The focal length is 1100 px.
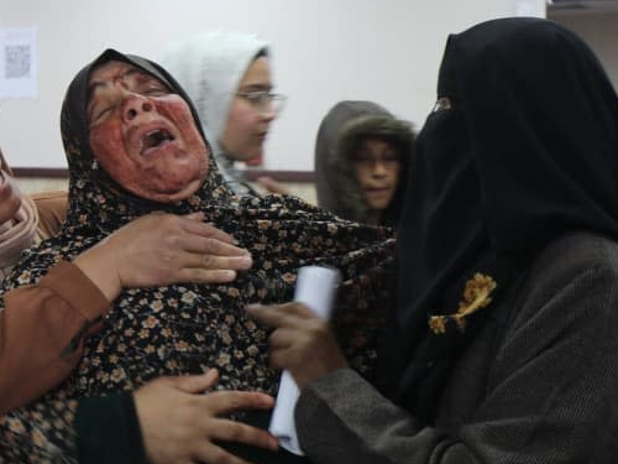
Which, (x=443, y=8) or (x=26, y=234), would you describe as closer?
(x=26, y=234)

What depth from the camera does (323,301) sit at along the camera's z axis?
1.53m

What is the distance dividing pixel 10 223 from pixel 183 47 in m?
1.06

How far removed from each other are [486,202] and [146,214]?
1.69 feet

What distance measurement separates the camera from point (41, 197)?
217 cm

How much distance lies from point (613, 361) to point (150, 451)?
60cm

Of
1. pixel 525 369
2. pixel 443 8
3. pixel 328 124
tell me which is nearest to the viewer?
pixel 525 369

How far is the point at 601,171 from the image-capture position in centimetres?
139

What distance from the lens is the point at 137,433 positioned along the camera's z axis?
1441 millimetres

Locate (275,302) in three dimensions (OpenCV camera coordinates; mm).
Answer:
(-49, 101, 1573)

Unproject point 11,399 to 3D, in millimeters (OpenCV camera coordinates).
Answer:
(-392, 220, 1430)

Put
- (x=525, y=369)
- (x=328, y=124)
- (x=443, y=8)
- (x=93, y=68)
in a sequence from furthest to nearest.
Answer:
(x=443, y=8), (x=328, y=124), (x=93, y=68), (x=525, y=369)

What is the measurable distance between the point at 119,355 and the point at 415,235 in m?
0.45

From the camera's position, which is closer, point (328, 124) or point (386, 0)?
point (328, 124)

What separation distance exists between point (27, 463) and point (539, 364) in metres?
0.67

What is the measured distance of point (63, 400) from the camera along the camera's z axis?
1.48 m

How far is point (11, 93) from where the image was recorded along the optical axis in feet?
19.2

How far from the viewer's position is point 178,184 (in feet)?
5.34

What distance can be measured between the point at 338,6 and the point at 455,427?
3915 millimetres

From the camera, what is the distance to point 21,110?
5841mm

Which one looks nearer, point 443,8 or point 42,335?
point 42,335

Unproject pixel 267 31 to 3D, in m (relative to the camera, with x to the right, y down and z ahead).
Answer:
(-0.20, -0.96, 5.27)

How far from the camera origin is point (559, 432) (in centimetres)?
127
